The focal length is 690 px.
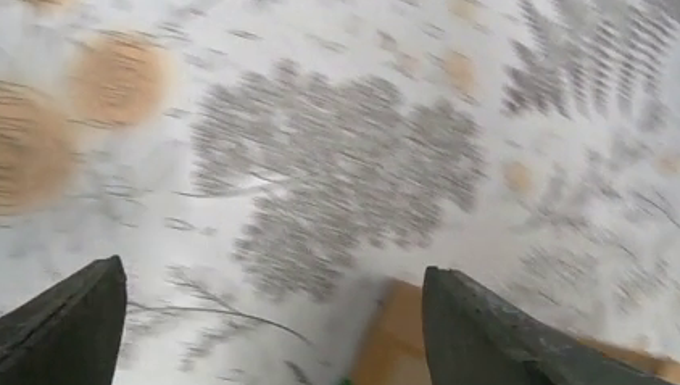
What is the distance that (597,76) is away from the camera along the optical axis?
1.117 ft

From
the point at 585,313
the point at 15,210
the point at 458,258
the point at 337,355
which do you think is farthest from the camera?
the point at 585,313

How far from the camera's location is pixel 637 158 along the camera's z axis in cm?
36.1

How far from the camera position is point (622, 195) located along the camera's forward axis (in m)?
0.357

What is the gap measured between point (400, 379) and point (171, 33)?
0.147 m

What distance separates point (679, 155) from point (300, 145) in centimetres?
23.0

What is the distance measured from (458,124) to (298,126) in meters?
0.076

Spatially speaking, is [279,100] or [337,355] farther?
[337,355]

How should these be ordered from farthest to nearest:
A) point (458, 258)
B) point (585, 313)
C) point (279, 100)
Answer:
point (585, 313), point (458, 258), point (279, 100)

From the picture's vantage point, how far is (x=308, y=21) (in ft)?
0.832

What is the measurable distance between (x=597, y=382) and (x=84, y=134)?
17.3cm

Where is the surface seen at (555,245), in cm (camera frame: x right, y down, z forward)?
(10.0, 2.5, 33.3)

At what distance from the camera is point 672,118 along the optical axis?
375mm

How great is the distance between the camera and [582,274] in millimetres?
346

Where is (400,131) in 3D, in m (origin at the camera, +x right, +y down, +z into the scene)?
(0.023, -0.024, 0.280)

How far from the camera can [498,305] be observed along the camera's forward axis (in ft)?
0.393

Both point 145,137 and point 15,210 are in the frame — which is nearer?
point 15,210

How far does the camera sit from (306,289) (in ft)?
0.857

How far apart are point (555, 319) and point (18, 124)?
253 millimetres

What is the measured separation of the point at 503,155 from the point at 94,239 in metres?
0.180

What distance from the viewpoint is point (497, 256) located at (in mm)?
314

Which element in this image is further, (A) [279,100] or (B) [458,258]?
(B) [458,258]

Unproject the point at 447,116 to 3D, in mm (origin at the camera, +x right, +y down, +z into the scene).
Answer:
(44, -31, 292)
